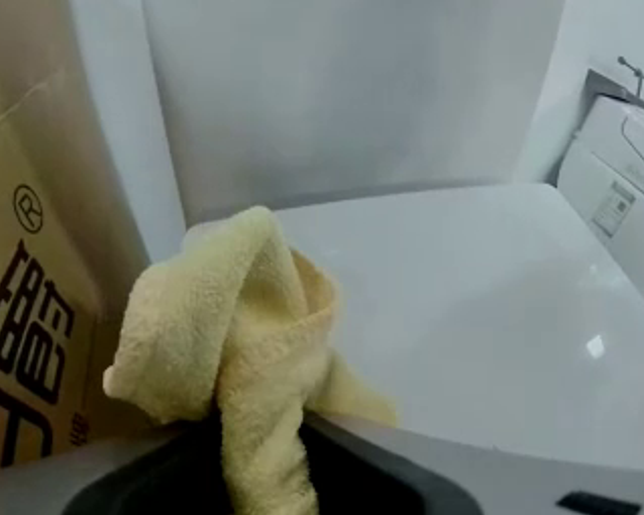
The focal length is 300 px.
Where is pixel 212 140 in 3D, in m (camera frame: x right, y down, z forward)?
(-0.073, -0.081, 0.192)

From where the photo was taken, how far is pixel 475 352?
0.16 metres

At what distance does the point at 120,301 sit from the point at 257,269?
27.3 centimetres

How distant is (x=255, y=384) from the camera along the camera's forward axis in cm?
8.2

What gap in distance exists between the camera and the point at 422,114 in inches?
9.29

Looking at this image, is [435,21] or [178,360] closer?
[178,360]

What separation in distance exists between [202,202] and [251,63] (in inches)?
4.21

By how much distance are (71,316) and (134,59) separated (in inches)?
12.05

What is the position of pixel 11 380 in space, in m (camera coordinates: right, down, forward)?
(-0.158, 0.065, 0.101)

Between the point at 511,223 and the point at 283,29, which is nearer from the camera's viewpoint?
the point at 283,29

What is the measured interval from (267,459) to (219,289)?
51mm

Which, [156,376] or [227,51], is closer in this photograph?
[156,376]

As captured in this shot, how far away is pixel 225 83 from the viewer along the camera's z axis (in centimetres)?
17.1

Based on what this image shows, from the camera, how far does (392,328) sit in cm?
15.9

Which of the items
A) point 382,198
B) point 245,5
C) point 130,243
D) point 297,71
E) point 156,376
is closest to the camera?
point 156,376

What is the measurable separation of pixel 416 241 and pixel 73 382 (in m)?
0.26

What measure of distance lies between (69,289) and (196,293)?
0.632ft

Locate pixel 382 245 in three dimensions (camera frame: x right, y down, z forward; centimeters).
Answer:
(3.8, -0.8, 19.5)

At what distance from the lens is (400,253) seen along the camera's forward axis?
193mm

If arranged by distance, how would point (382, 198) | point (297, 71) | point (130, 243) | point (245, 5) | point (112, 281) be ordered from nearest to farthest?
point (245, 5) → point (297, 71) → point (382, 198) → point (112, 281) → point (130, 243)

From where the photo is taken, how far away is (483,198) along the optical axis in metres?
0.25

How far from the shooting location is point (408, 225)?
0.21 meters

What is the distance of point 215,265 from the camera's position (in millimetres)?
78
